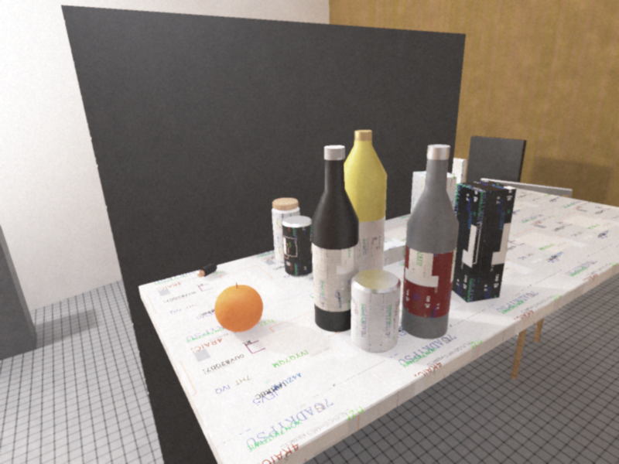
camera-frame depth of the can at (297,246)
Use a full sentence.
The distance from the camera to the can at (297,246) is 0.806 m.
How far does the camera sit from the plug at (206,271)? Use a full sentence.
The plug at (206,271) appears at a camera distance of 0.846 m.
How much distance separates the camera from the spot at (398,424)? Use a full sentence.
In this image, the depth of the spot at (398,424) is roughly 1.602 m.
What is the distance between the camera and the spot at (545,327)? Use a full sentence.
The estimated depth of the spot at (545,327) from the camera is 2.203 m.
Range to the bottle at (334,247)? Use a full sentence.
The photo places the bottle at (334,247) at a depth of 0.588 m.
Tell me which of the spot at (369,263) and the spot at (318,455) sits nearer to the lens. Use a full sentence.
In this photo, of the spot at (369,263) and the spot at (318,455), the one closer to the camera is the spot at (369,263).
